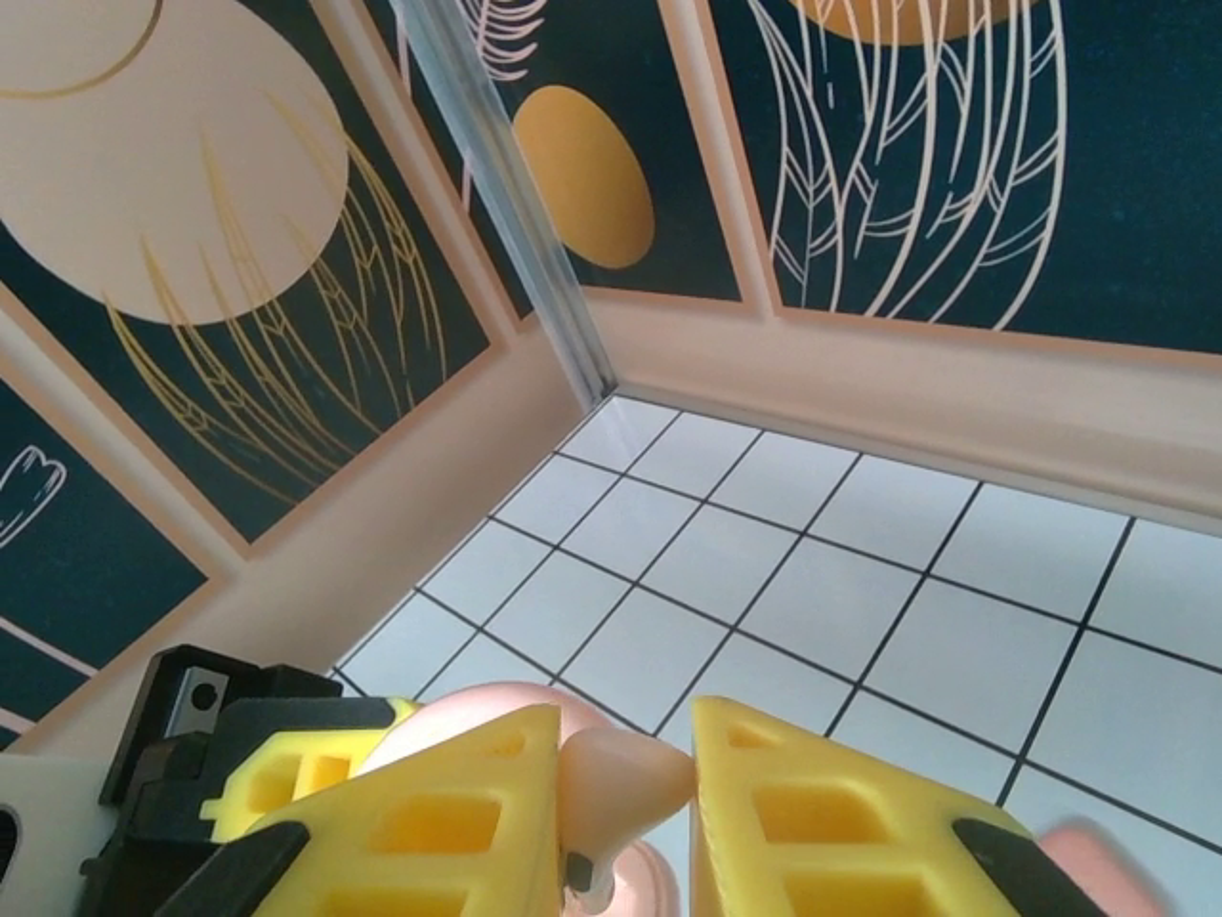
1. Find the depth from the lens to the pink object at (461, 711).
113 millimetres
